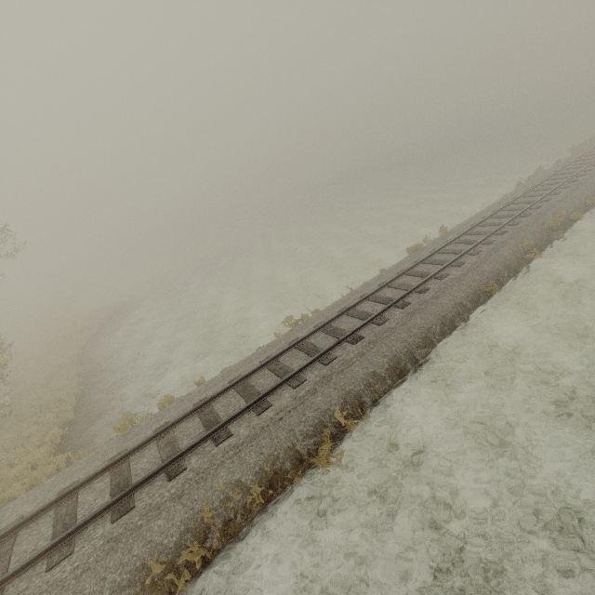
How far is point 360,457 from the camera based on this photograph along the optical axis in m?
8.07

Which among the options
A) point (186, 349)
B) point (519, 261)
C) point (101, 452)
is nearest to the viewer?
point (101, 452)

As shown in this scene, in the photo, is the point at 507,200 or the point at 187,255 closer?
the point at 507,200

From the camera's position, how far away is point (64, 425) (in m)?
13.2

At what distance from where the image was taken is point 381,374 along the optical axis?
9.61m

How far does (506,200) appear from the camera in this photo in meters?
21.3

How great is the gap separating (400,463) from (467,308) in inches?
272

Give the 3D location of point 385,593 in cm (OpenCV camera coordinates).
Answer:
(162, 545, 547)

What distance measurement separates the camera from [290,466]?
7.80 metres

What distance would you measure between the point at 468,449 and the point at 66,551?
9895 millimetres

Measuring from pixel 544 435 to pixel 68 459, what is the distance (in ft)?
50.2

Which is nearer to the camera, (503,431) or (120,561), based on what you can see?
(120,561)

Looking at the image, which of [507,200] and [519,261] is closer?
[519,261]

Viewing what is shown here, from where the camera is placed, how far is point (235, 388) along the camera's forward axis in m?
10.6

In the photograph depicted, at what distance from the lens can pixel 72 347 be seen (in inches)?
880

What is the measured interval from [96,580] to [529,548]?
873 cm

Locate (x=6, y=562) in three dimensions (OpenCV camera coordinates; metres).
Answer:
(-6.94, 6.34, 7.11)

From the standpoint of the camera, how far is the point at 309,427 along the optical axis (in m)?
8.41

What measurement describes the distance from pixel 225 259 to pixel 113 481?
29187mm

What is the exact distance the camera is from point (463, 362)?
10.3m

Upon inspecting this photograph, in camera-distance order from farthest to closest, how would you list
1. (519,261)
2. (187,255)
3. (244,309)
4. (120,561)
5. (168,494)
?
(187,255)
(244,309)
(519,261)
(168,494)
(120,561)

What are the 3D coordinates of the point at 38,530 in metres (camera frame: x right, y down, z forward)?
(-6.74, 6.06, 7.74)
